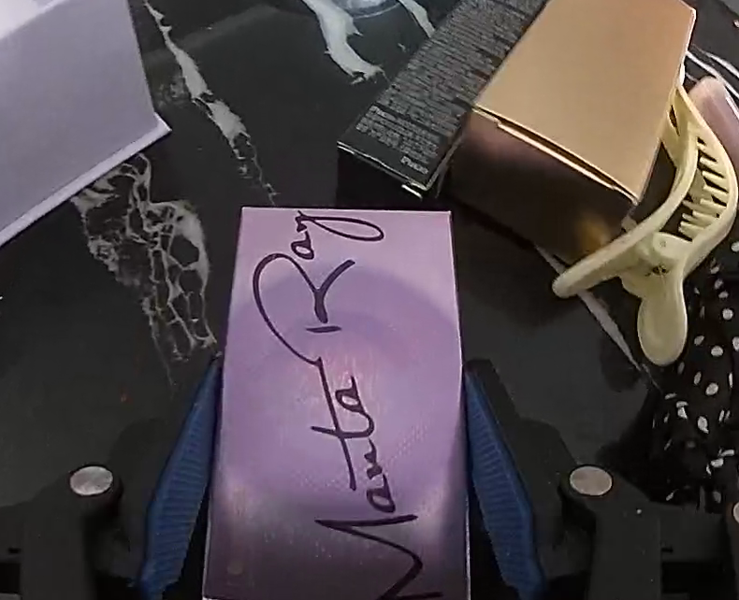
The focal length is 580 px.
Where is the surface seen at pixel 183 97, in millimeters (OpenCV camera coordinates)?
(-59, -63, 167)

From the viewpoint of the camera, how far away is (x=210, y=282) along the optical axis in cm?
14.1

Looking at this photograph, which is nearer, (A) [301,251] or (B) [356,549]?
(B) [356,549]

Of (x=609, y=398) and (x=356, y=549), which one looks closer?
(x=356, y=549)

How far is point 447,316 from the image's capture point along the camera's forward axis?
0.123 meters

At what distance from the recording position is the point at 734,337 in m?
0.122

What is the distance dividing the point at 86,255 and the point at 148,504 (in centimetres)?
8.7

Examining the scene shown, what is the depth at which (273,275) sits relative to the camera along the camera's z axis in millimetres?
125

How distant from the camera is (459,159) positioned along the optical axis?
14.0cm

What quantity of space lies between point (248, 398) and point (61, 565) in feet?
0.185

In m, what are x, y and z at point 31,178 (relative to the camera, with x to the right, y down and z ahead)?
(-0.090, -0.030, 0.131)

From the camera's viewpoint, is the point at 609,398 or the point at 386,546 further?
the point at 609,398

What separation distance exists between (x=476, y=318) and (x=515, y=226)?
1.09 inches

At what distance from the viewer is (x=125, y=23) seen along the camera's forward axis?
120 mm

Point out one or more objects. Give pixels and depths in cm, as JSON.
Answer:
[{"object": "gold box", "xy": [580, 92], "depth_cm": 12.9}, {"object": "flat purple box", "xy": [341, 410], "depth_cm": 11.4}, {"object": "black marble table", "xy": [76, 281], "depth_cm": 13.7}, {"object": "black carton", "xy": [458, 75], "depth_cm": 15.4}]

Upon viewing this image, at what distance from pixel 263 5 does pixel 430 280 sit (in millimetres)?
132

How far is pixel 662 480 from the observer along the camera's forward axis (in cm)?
11.7

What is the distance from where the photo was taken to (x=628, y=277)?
0.146 m
